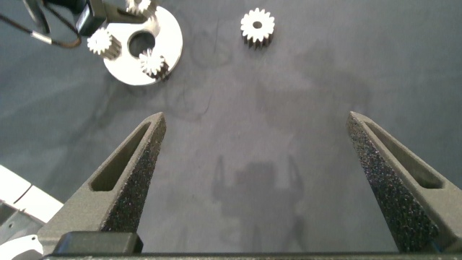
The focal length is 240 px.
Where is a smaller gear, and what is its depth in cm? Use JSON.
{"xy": [257, 22], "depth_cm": 34.9}
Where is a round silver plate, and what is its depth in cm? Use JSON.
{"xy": [162, 26], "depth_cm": 38.2}
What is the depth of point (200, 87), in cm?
37.5
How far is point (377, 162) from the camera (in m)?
0.097
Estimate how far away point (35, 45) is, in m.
0.416
